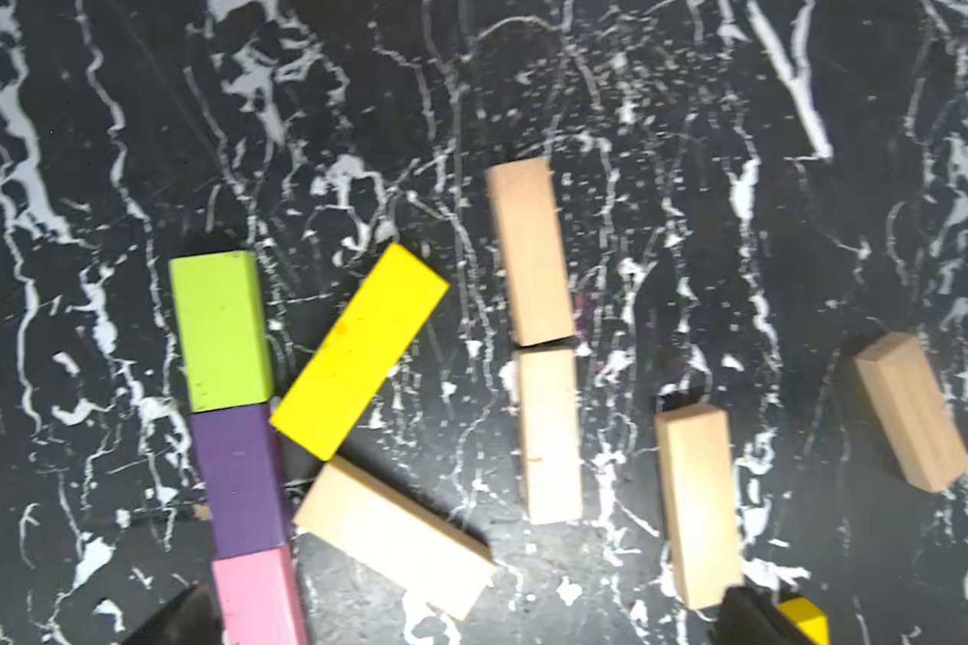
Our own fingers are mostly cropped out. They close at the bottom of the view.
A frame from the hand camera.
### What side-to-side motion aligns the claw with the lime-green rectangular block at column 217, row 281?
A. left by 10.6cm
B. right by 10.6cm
A. left by 10.6cm

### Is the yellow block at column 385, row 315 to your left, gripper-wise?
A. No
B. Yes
B. Yes

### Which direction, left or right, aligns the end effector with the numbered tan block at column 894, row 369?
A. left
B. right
B. right

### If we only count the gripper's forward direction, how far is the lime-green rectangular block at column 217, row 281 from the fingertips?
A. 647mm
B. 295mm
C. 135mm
C. 135mm

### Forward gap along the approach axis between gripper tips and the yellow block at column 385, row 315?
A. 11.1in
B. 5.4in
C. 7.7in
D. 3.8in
B. 5.4in

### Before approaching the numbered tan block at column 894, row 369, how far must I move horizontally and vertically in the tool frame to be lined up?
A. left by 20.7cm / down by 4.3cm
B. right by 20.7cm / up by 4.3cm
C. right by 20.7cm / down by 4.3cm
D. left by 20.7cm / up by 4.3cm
C. right by 20.7cm / down by 4.3cm

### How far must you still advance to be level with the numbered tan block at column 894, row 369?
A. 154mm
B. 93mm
A. 154mm

